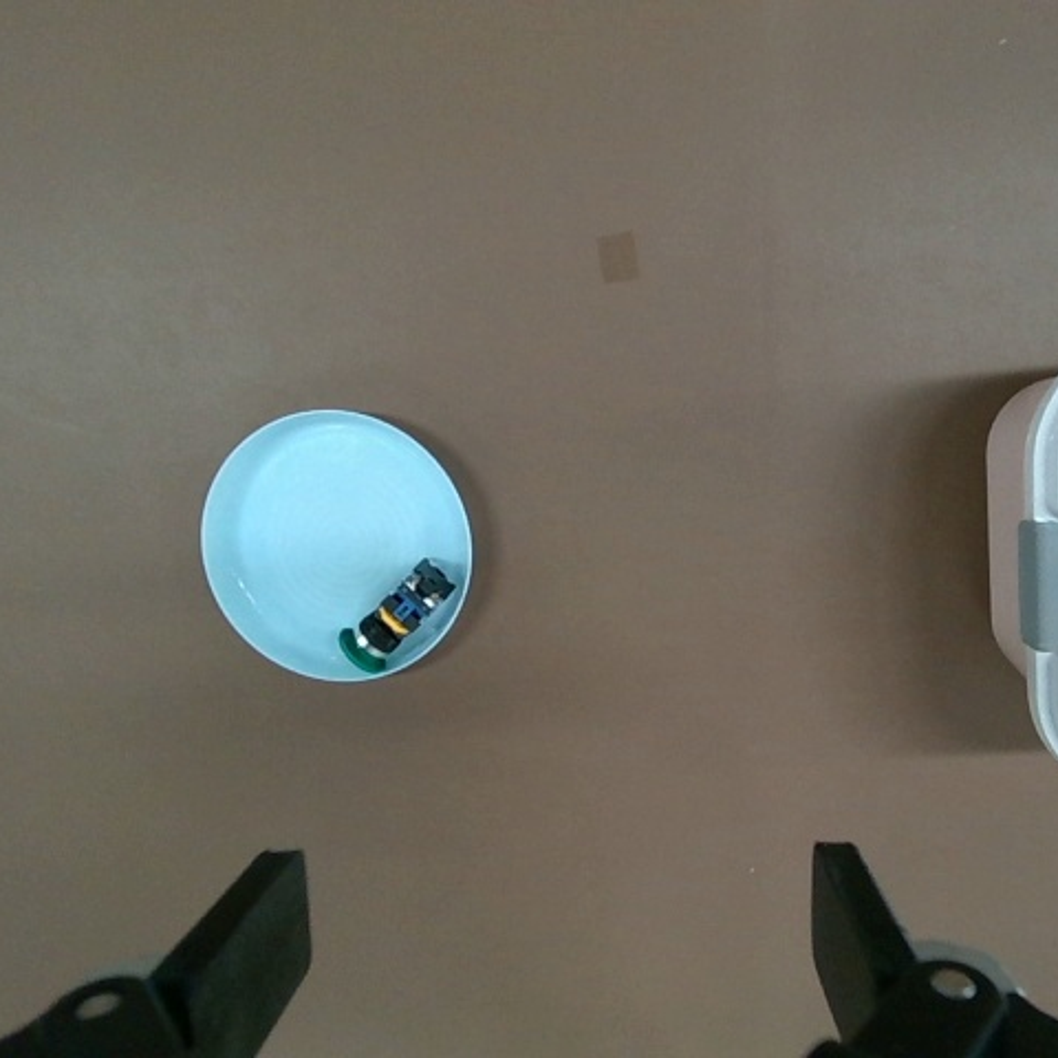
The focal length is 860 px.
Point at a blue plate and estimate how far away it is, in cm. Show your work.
Location: (272, 532)
Opposite edges: (201, 546), (472, 546)
Size in the image = 472 - 201 = 271 px
Actual size ≈ 18.5 cm
Distance from the camera = focal length · actual size / size in the image = 860 · 18.5 / 271 = 58.7 cm
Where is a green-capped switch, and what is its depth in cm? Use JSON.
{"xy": [397, 616], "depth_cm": 55.5}
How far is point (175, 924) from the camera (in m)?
0.65
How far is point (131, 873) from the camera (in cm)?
64.1
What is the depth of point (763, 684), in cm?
59.0
